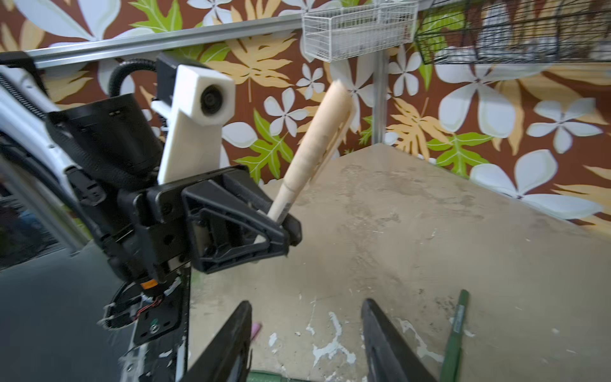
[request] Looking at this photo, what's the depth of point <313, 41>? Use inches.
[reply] Approximately 22.4 in.
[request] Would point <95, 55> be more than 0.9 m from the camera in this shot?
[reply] No.
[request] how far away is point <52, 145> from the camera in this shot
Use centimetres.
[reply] Approximately 17.5 cm.
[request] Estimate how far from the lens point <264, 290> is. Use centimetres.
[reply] Approximately 39.9 cm.
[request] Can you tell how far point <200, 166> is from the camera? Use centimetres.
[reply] Approximately 18.1 cm.
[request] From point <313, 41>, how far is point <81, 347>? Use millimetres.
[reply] Approximately 764 mm.
